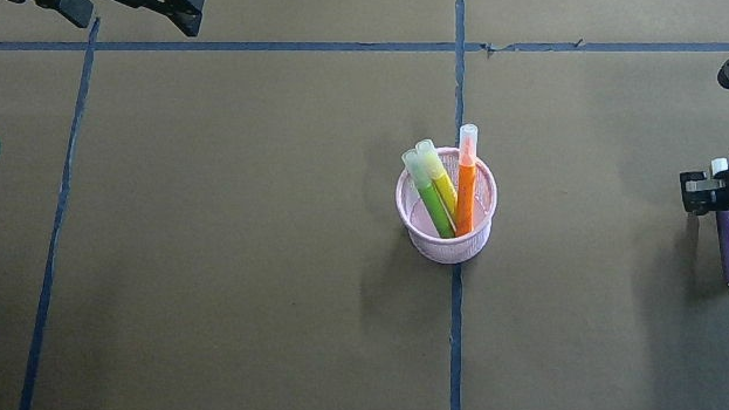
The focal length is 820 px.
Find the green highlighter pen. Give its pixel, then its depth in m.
(417, 169), 0.742 m
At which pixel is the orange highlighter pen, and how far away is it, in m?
(466, 158), 0.740 m
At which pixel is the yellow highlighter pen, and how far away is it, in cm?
(435, 165), 75.0 cm
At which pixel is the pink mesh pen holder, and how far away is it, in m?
(472, 248), 0.804 m
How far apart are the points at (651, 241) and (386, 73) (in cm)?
33.0
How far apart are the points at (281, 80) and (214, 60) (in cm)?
7.9
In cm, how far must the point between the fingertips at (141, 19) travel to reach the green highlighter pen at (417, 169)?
26.1
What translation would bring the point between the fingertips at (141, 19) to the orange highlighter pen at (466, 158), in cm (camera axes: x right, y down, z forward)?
25.3, 11.0, 10.1
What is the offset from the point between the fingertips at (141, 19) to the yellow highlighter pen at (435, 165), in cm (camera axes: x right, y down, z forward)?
22.4, 11.7, 11.1
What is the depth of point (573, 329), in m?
0.790
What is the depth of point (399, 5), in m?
0.916
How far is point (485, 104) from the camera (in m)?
0.871
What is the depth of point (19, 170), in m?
0.843
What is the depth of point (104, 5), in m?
0.909
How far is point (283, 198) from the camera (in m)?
0.834
